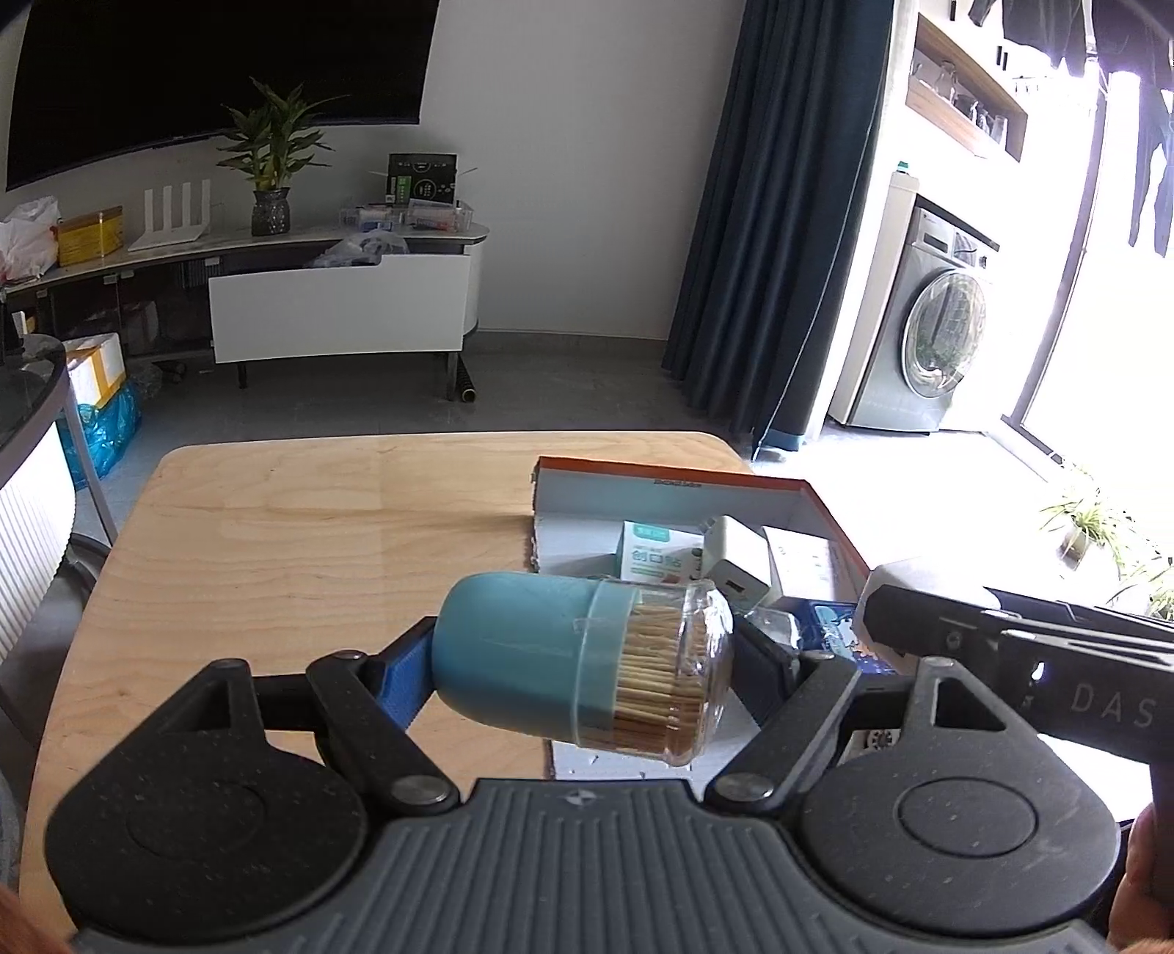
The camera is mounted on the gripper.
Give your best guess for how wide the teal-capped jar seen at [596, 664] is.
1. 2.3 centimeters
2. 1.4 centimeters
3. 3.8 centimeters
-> 3. 3.8 centimeters
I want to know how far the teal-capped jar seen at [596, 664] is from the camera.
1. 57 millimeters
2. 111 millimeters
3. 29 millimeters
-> 2. 111 millimeters
